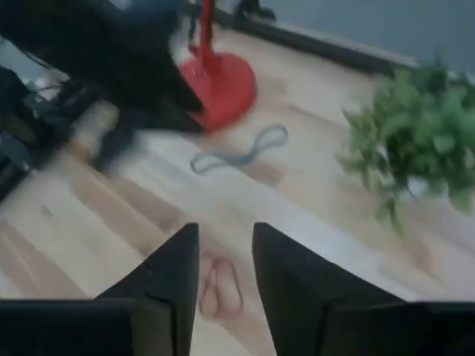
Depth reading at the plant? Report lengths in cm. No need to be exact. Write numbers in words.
Twenty-five centimetres.

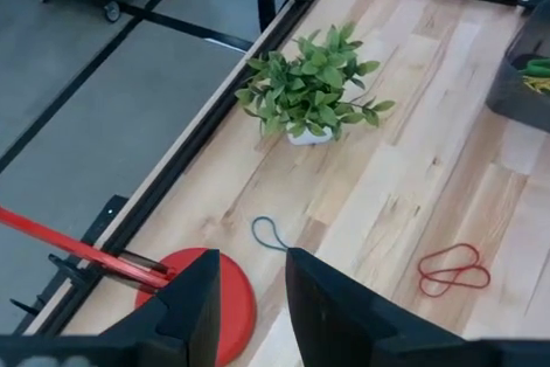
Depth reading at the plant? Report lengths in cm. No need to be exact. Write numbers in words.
Forty-five centimetres.

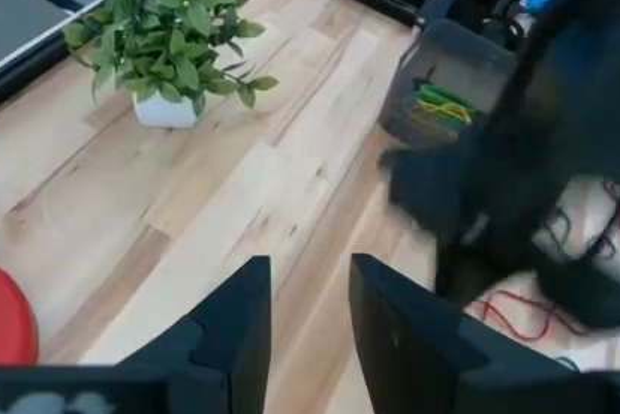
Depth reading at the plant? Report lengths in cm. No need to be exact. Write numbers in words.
Thirty-eight centimetres.

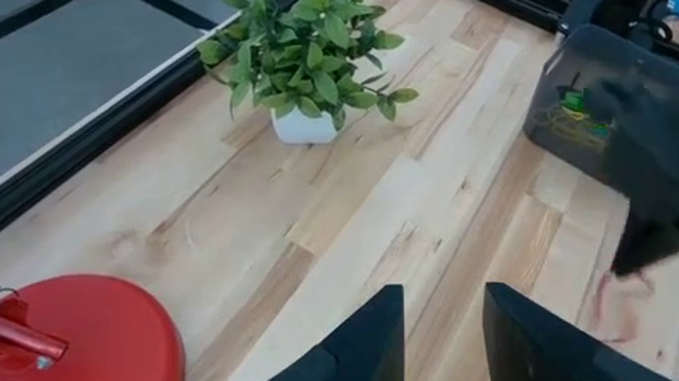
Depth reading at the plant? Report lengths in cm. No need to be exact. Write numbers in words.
Thirty-nine centimetres.

